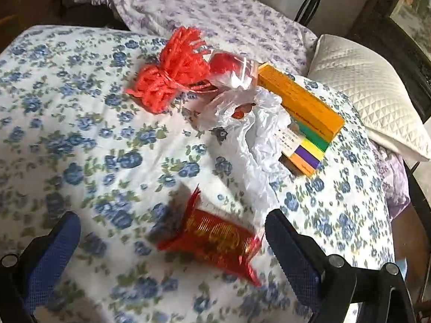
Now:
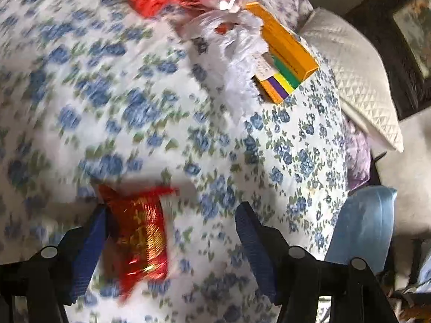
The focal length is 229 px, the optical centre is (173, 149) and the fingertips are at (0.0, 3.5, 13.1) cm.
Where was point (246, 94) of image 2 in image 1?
[276, 180]
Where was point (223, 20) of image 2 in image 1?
[238, 104]
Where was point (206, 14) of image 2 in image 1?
[219, 97]
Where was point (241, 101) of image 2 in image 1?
[271, 190]
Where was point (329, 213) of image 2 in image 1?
[376, 265]
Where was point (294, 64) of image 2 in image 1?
[320, 127]
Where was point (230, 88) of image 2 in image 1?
[259, 179]
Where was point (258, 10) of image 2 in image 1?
[270, 72]
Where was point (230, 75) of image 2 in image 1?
[256, 163]
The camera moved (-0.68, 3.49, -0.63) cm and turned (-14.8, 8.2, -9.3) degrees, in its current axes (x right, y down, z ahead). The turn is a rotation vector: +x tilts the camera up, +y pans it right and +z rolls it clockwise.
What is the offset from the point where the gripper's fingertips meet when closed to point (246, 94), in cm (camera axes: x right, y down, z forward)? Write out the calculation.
In image 1: (276, 180)
Lens distortion: too large to triangulate
Depth ≈ 16.5 cm
Right of the camera ≈ 5.6 cm
Down from the camera ≈ -4.2 cm
From the fingertips = (right, down, depth) - fingertips = (5.6, -4.2, 16.5) - (0.0, 3.5, 13.1) = (5.6, -7.7, 3.4) cm
Between the fingers? no
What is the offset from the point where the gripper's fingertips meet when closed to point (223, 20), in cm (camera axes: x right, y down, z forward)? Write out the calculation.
In image 1: (238, 104)
Lens distortion: too large to triangulate
Depth ≈ 15.9 cm
Right of the camera ≈ 4.0 cm
Down from the camera ≈ -10.2 cm
From the fingertips = (right, down, depth) - fingertips = (4.0, -10.2, 15.9) - (0.0, 3.5, 13.1) = (4.0, -13.7, 2.8) cm
Between the fingers? no
